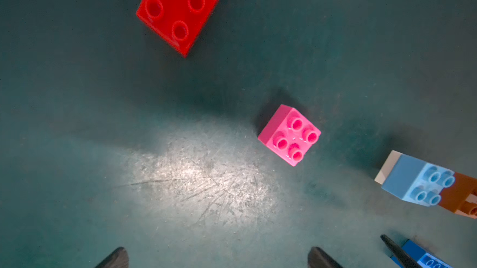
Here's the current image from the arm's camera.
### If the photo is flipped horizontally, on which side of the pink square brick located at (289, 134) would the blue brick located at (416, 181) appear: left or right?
left

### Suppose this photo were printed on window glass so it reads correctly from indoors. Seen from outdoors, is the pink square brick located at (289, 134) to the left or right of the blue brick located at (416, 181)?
right

